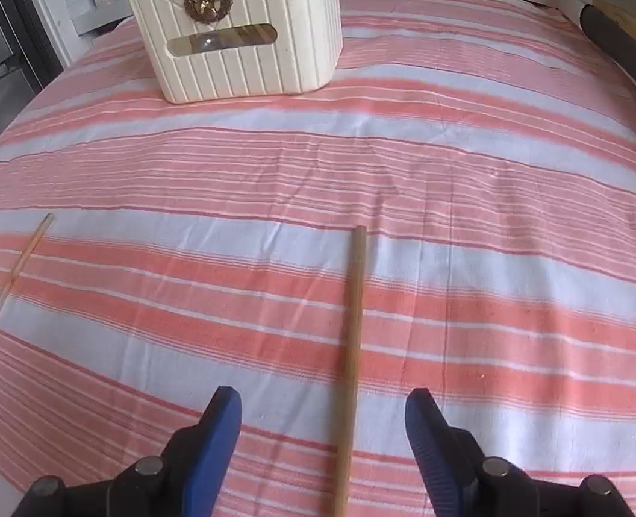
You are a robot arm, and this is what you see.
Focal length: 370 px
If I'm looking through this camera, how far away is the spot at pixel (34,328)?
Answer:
Around 18.2 cm
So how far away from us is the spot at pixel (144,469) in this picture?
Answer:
Around 6.7 cm
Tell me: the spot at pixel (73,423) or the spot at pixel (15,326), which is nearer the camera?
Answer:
The spot at pixel (73,423)
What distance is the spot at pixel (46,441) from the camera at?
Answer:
Around 13.9 cm
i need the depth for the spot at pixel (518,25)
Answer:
Around 37.8 cm
